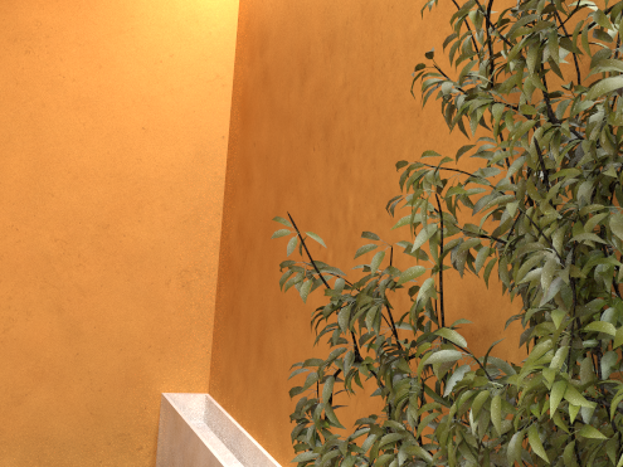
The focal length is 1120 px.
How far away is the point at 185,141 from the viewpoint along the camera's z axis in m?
5.75

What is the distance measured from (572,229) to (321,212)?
7.77 feet

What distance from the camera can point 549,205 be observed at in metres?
2.19

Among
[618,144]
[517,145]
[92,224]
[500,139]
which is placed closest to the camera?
[618,144]

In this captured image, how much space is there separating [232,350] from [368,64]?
78.3 inches

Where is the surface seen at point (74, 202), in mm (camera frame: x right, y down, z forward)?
(-1197, -157, 5586)

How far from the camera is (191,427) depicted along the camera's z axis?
524 centimetres

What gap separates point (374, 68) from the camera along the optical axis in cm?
401

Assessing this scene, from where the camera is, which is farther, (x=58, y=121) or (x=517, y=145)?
(x=58, y=121)

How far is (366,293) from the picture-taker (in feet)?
9.29

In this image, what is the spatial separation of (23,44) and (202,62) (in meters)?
0.92

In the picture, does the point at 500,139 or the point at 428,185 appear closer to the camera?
the point at 428,185

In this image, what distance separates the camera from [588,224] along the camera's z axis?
2024mm

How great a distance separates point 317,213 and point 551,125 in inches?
87.3

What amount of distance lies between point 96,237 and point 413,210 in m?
3.58

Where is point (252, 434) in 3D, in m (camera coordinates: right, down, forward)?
(-0.27, 0.91, 5.17)

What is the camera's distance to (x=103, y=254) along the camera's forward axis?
5667 millimetres

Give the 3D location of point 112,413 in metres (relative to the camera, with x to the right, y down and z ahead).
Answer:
(-1.02, 0.92, 5.77)

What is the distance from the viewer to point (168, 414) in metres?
5.68

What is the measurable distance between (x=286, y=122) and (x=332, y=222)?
0.77m

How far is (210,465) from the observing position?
4.87m

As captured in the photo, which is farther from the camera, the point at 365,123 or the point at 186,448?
the point at 186,448

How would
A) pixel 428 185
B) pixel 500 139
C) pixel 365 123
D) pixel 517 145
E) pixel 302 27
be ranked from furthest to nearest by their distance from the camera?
pixel 302 27 → pixel 365 123 → pixel 500 139 → pixel 428 185 → pixel 517 145
